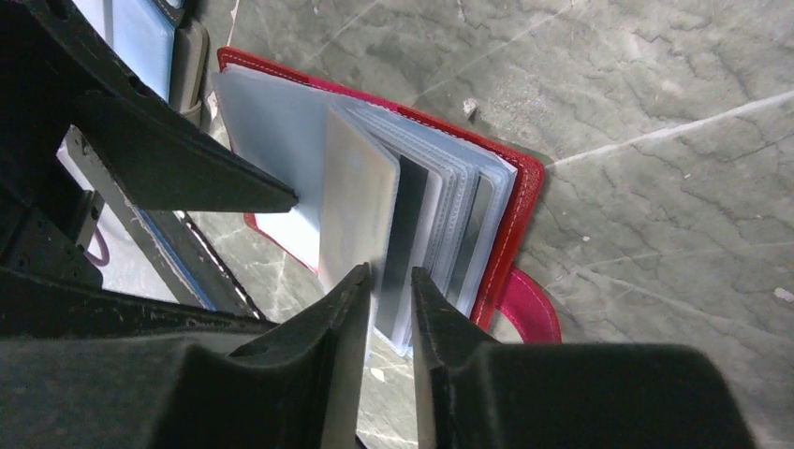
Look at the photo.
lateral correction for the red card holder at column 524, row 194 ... Right.
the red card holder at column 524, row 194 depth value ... 130 millimeters.
